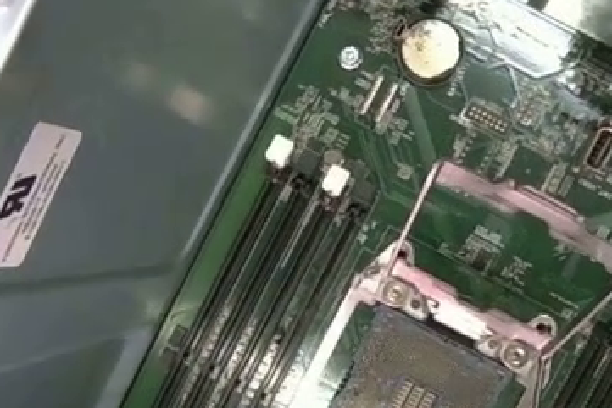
<question>Does the coin battery @ (x=429, y=49) fit in 1.1 centimeters of space side to side?</question>
<answer>No</answer>
<question>what depth is the coin battery @ (x=429, y=49) at</question>
<answer>22.6 centimeters</answer>
<question>i need the depth for the metal load plate @ (x=555, y=220)</question>
<answer>23.2 centimeters</answer>
